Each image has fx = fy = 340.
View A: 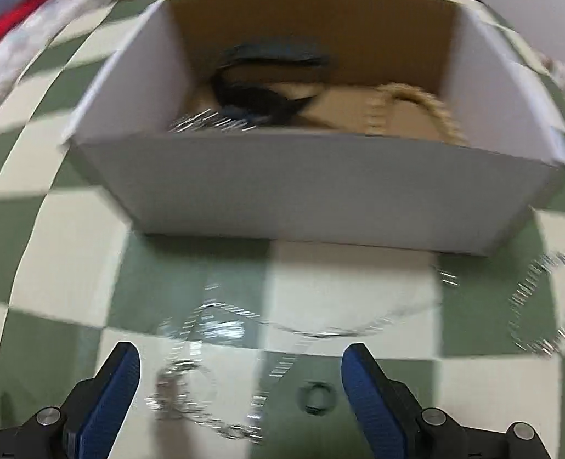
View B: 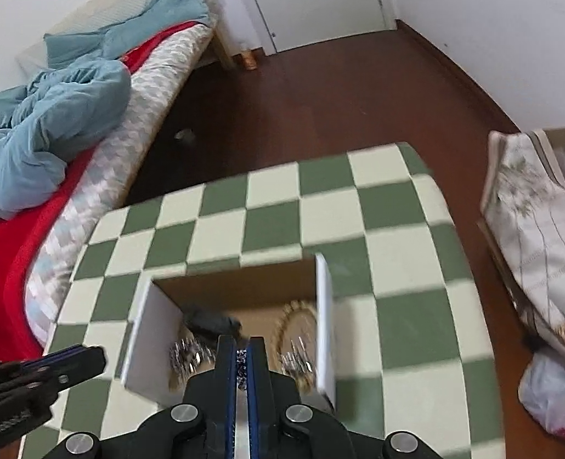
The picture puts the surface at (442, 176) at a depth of 101.8 centimetres.
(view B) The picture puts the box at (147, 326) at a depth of 30.6 centimetres.
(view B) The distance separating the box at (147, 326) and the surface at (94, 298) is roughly 19.6 centimetres.
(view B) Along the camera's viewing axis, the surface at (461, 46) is 118.3 centimetres out.
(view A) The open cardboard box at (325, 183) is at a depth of 12.2 centimetres.
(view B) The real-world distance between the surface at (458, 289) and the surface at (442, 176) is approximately 82.8 centimetres.
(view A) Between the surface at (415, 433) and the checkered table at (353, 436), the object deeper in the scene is the checkered table at (353, 436).
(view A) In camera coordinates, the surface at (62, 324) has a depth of 13.9 centimetres.
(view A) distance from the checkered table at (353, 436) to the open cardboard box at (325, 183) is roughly 9.8 centimetres
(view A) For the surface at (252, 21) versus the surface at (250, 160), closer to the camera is the surface at (250, 160).
